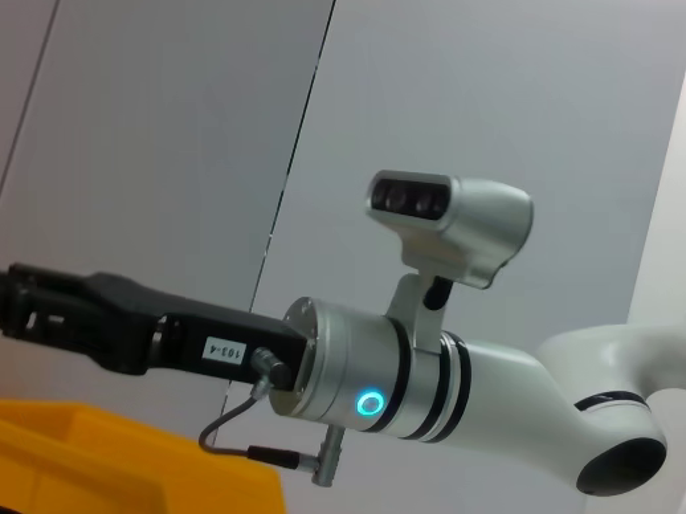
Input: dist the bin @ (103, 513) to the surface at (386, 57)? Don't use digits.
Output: twenty-five inches
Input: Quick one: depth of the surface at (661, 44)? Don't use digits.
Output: thirty-three inches
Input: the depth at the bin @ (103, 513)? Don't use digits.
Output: eighteen inches
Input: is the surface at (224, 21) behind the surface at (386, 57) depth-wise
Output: no
